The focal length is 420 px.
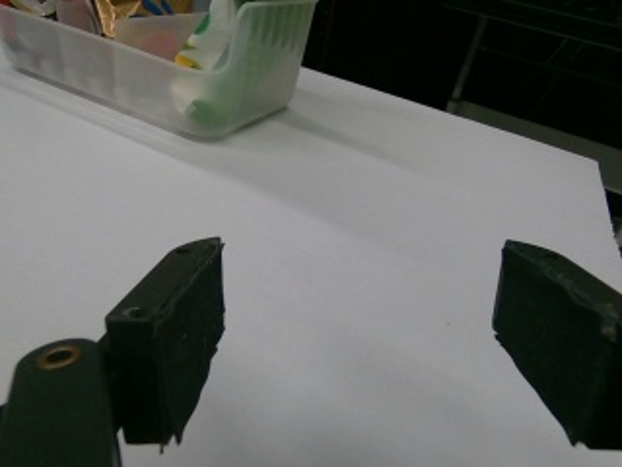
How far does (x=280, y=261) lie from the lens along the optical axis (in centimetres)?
20.8

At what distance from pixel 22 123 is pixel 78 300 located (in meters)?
0.180

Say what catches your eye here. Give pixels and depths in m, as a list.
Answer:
- bin (150, 67): 0.281 m

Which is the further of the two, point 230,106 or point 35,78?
point 35,78

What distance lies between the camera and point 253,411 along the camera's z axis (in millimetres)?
143

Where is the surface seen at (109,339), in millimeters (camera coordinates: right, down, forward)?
(-31, 17, 66)

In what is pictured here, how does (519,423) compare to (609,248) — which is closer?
(519,423)

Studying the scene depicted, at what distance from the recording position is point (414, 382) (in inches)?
6.39

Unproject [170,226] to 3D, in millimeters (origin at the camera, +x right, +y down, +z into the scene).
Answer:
(-72, -3, 218)

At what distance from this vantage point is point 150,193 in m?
0.239

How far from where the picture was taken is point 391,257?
0.224 m

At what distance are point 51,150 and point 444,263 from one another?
24.4 centimetres

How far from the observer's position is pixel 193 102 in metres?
0.283

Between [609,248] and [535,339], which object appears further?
[609,248]

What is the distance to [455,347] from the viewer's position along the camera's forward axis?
179 mm

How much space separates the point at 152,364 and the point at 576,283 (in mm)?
75

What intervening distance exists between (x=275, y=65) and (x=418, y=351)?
0.241 m

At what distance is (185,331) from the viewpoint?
0.076 meters
